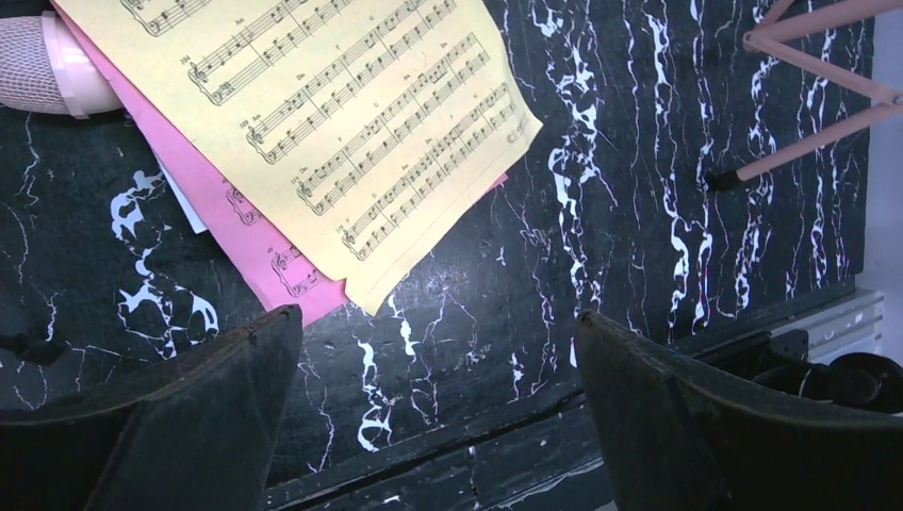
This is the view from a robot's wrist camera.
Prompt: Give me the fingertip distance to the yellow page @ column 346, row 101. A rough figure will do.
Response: 19 cm.

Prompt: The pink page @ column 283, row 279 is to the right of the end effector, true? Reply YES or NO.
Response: NO.

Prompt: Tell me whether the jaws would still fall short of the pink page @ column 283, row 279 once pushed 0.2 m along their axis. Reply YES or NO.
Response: NO.

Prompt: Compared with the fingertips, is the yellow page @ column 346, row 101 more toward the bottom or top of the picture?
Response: Top.

